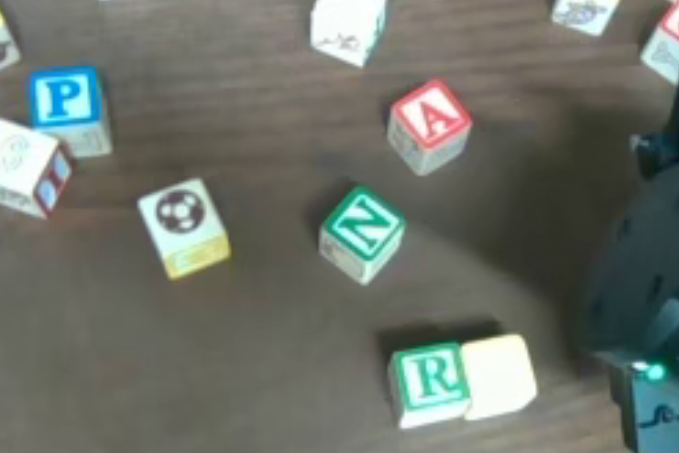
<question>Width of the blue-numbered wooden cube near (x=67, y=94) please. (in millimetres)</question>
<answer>32 millimeters.</answer>
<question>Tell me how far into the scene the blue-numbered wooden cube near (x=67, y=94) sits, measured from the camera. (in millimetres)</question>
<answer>404 millimeters.</answer>
